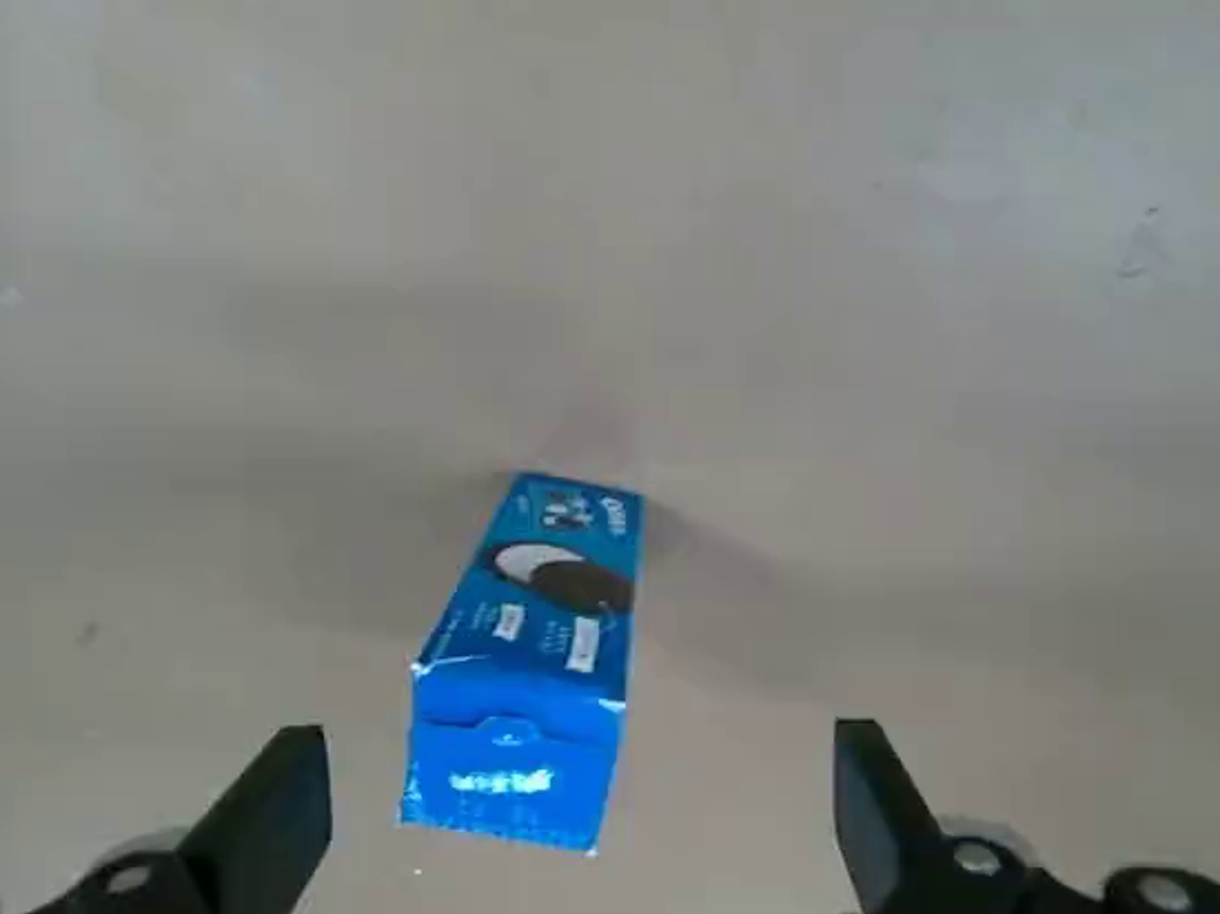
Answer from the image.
Query: At what distance from the camera does the blue pack appear?
A) 19 in
B) 5 in
C) 10 in
Result: C) 10 in
